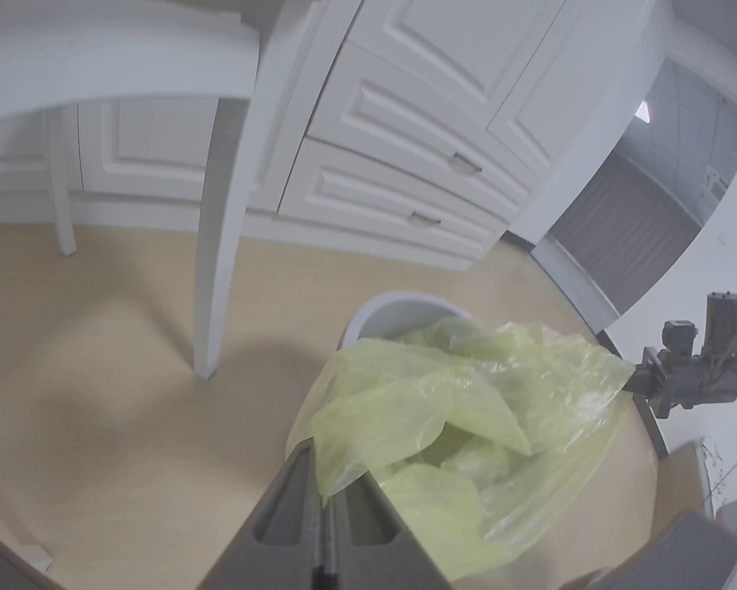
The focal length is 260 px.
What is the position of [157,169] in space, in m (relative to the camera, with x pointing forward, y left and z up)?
(0.357, 0.369, 0.234)

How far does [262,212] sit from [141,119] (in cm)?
30.1

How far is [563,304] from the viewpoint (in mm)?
1806

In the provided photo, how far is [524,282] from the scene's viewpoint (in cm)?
151.3

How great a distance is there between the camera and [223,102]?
0.393ft

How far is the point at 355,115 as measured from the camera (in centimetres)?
44.4

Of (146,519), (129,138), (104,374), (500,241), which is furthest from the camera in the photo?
(500,241)

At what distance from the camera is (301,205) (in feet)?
1.818

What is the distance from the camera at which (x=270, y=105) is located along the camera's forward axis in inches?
5.21

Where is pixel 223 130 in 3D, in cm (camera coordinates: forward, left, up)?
(12.8, 8.2, 10.0)

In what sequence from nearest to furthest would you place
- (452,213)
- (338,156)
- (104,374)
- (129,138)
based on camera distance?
(104,374) < (129,138) < (338,156) < (452,213)

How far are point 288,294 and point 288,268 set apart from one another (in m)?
0.080

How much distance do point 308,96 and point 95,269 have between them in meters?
0.481

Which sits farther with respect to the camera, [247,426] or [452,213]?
[452,213]

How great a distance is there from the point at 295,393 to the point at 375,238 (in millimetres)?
483

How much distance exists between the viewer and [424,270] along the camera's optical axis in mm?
887

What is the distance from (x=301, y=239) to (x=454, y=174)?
16.56 inches

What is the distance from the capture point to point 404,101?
1.488 feet

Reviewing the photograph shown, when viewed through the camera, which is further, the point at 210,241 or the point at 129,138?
the point at 129,138

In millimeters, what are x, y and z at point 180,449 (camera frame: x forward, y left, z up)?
(237, 220, -187)

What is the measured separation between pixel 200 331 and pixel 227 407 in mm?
128

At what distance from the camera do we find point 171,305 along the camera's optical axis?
357mm

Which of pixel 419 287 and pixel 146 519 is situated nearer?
pixel 146 519
